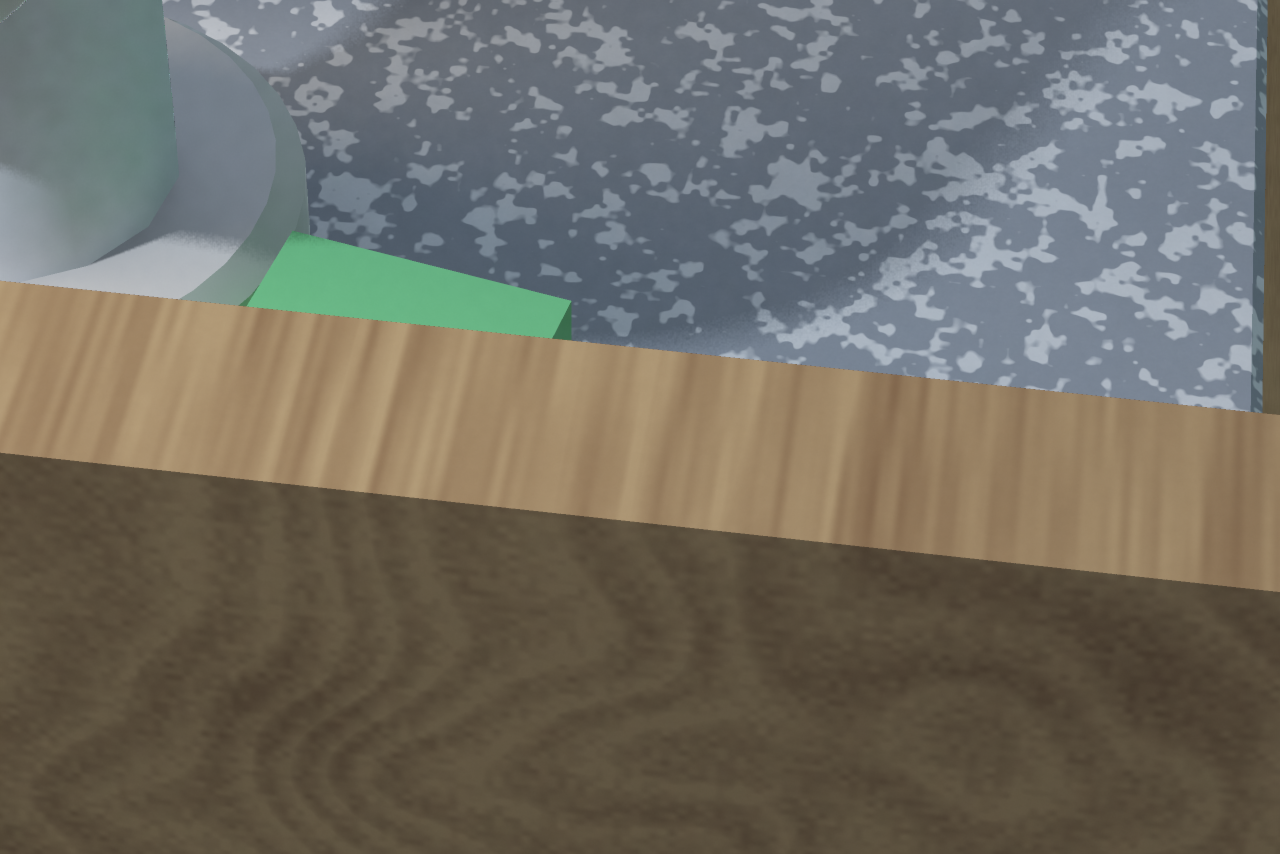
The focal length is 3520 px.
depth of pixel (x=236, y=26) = 57.8 cm
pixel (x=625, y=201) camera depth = 55.0 cm
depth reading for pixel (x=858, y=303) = 53.5 cm
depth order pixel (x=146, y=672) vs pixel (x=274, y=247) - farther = pixel (x=274, y=247)
